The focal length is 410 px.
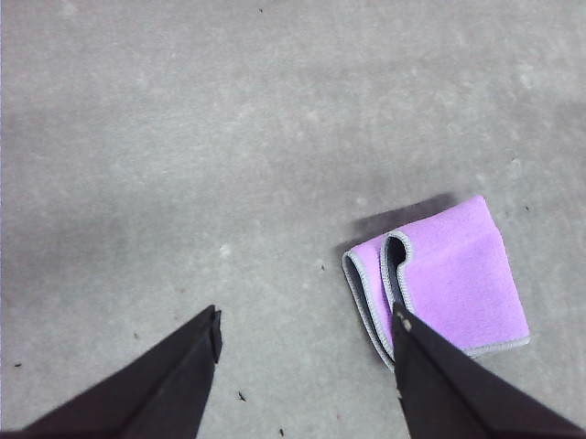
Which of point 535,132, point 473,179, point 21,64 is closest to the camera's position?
point 21,64

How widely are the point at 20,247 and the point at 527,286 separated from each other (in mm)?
420

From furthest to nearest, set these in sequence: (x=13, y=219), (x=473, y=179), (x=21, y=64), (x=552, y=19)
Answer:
(x=552, y=19) → (x=473, y=179) → (x=21, y=64) → (x=13, y=219)

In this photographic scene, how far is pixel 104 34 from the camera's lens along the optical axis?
350mm

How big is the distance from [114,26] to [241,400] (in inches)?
12.60

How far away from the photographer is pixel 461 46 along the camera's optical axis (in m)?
0.446

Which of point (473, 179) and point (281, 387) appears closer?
point (281, 387)

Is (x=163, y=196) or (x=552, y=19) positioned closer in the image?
(x=163, y=196)

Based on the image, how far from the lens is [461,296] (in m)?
0.360

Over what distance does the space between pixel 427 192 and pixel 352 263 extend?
0.347ft

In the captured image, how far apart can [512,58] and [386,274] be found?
302mm

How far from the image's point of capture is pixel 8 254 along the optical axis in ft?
0.954

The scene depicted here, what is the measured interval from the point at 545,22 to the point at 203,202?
452 mm

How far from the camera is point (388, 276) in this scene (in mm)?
335

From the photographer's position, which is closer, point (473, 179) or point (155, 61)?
point (155, 61)

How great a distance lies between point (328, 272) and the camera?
34.6cm

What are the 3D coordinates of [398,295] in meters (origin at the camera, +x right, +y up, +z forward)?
(0.077, -0.063, 0.340)

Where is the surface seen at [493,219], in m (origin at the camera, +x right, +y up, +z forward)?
(0.180, -0.001, 0.398)

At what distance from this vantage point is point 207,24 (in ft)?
1.236

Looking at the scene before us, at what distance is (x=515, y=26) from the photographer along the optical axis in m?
0.475

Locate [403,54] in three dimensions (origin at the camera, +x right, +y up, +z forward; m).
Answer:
(0.100, 0.167, 0.424)

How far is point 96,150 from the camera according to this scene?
32.4cm

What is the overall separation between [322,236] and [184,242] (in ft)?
0.369
